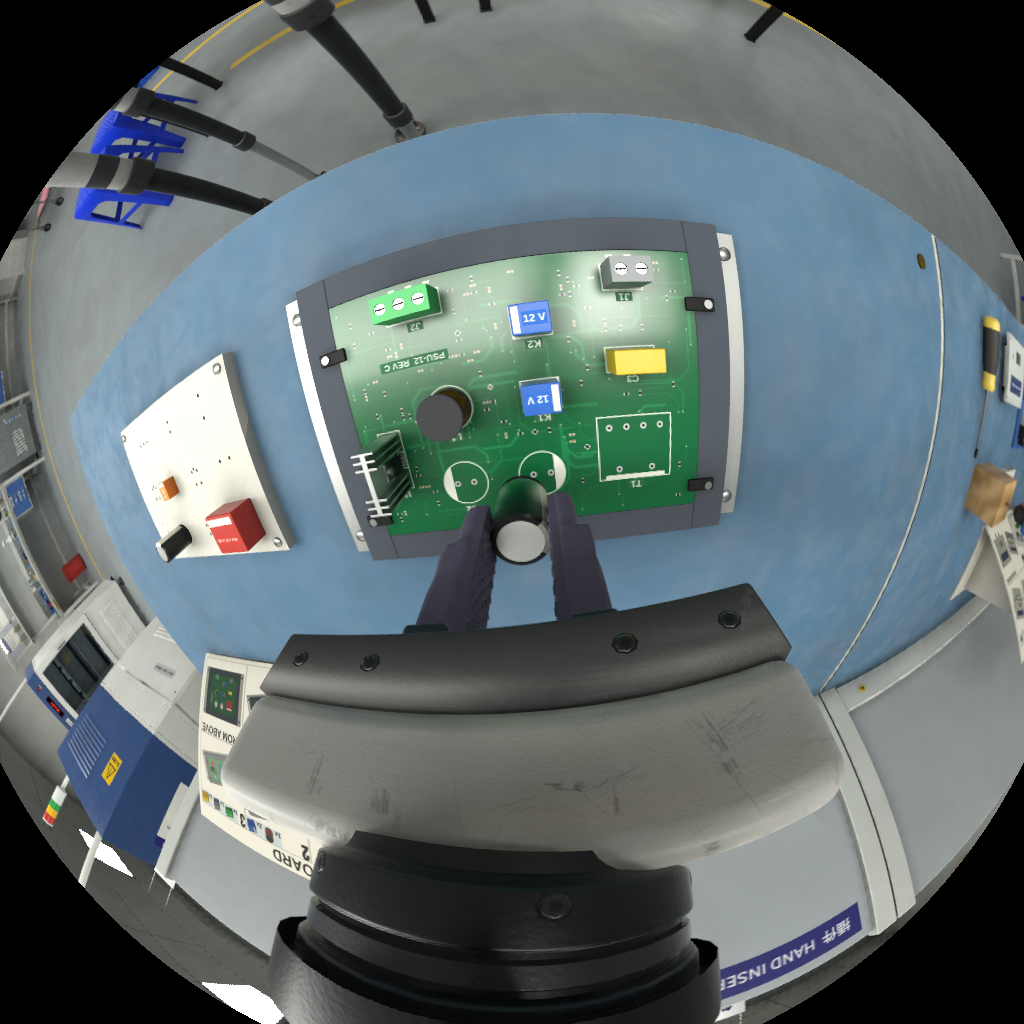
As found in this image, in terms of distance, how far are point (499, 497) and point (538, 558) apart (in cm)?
3.5

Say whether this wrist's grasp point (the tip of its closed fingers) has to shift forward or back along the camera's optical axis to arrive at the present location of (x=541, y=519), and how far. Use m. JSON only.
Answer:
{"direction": "back", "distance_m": 0.020}

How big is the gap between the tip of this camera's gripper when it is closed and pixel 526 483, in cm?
1.7

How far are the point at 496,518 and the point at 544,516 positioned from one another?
0.019 m

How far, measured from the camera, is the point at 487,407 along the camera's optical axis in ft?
0.587

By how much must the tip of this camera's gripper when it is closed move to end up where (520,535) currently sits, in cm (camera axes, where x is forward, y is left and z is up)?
(-1.8, 0.1, -0.6)

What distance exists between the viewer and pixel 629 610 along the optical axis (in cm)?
6.2

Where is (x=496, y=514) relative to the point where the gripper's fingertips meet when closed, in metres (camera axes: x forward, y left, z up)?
(-0.010, 0.011, 0.002)

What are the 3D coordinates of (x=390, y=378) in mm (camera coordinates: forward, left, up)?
(173, 67, 74)

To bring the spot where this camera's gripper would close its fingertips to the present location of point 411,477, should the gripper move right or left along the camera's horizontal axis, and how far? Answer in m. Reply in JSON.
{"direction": "left", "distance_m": 0.065}

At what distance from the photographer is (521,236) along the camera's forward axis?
0.134 metres

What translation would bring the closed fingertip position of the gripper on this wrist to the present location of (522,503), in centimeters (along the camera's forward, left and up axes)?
(-1.4, 0.0, 0.6)

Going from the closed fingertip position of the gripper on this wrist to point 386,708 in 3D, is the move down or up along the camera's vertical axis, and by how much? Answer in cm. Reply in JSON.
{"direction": "down", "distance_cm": 3.3}

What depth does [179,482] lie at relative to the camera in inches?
8.82

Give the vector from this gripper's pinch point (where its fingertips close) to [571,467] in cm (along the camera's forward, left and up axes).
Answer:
(4.0, -2.9, 2.8)

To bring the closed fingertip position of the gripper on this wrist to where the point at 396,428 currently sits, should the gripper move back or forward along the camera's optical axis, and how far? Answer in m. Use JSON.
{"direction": "forward", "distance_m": 0.034}

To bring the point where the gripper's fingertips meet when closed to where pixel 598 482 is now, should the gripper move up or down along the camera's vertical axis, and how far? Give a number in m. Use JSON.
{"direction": "up", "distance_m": 0.020}

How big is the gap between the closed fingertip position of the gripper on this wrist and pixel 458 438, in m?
0.066

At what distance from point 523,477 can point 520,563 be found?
0.044 metres

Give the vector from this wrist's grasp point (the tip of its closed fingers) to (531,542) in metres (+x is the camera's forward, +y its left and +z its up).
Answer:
(-0.017, -0.003, -0.009)
